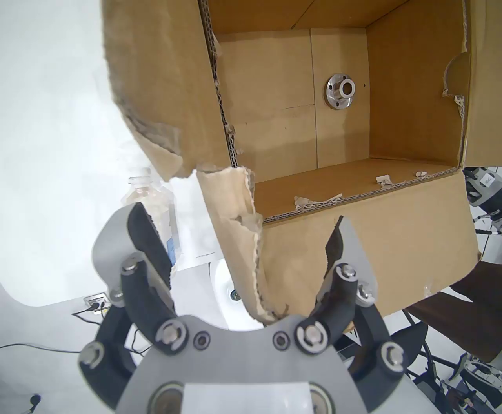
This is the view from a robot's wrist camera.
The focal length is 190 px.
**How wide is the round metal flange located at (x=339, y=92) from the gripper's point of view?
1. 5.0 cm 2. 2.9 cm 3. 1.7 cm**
1. 5.0 cm

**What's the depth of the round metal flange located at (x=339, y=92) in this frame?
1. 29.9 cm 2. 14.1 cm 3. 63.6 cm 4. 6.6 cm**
1. 29.9 cm

